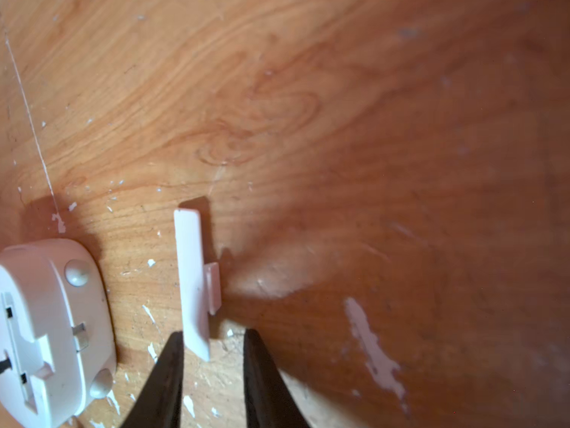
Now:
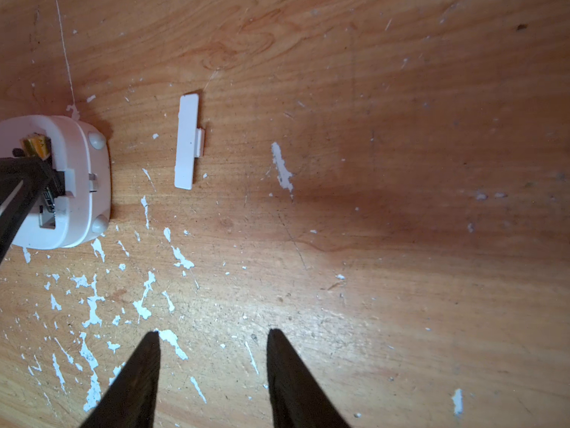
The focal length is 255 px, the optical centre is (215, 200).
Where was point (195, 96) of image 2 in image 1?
[193, 214]
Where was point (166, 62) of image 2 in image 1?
[148, 157]
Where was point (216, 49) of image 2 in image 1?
[217, 131]
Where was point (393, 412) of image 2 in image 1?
out of view
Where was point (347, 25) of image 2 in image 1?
[512, 46]
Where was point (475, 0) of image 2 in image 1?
out of view
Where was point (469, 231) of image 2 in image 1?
out of view
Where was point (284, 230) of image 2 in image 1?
out of view
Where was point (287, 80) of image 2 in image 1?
[361, 181]
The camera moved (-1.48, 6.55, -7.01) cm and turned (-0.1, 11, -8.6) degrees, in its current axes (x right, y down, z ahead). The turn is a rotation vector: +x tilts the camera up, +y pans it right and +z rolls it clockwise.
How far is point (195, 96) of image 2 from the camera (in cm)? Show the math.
In image 1: (193, 214)
Lens distortion: small, but non-square pixels can throw off triangulation
Depth ≈ 16.6 cm
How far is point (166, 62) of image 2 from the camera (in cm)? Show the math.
In image 1: (148, 157)
Lens distortion: small, but non-square pixels can throw off triangulation
Depth ≈ 17.9 cm
